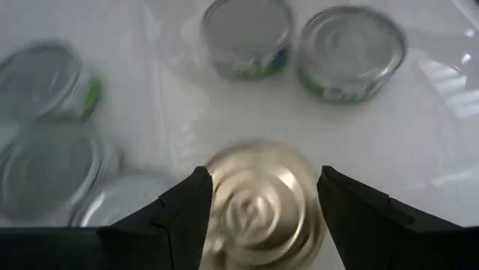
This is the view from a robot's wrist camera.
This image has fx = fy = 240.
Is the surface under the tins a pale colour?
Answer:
Yes, the surface under the tins is white or pale grey.
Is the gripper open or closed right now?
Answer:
It's open.
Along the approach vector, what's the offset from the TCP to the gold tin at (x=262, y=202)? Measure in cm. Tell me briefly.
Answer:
Approximately 3.0 cm.
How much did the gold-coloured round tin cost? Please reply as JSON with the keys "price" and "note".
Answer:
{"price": null, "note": "The photo can't show what the tin cost, so I can't tell."}
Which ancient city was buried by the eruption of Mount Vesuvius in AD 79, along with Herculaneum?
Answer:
The city of Pompeii was buried by that eruption.
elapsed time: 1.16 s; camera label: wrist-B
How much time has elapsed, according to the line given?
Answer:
1.16 s
